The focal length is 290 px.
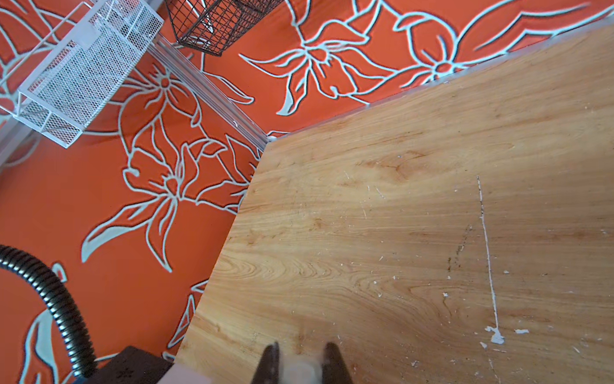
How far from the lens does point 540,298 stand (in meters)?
0.273

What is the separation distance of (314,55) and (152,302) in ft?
1.925

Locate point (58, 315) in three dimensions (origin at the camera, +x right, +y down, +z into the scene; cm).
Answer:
(-11.6, 5.4, 13.4)

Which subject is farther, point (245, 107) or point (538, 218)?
point (245, 107)

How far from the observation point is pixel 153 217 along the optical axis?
25.10 inches

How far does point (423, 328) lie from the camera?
1.058 feet

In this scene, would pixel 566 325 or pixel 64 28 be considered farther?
pixel 64 28

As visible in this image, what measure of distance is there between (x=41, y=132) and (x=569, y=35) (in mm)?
808

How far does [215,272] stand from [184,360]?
171 millimetres

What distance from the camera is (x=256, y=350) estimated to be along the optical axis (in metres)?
0.463

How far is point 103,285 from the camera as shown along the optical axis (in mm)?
560

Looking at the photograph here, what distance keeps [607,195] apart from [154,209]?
2.353 feet

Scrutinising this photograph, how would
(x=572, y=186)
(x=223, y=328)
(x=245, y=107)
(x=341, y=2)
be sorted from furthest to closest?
1. (x=245, y=107)
2. (x=223, y=328)
3. (x=341, y=2)
4. (x=572, y=186)

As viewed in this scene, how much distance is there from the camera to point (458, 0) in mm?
424

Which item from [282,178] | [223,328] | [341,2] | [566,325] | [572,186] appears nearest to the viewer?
[566,325]

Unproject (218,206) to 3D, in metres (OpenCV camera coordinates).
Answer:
(-0.232, 0.036, 0.752)

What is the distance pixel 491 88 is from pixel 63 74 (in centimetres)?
62.2

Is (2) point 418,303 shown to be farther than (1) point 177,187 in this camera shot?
No

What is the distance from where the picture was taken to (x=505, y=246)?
1.023ft

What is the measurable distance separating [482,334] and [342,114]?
1.603ft

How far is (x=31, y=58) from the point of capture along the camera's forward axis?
516mm

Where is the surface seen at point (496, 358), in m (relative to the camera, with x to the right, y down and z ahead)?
(0.173, 0.142, 0.271)

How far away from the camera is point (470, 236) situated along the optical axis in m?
0.339
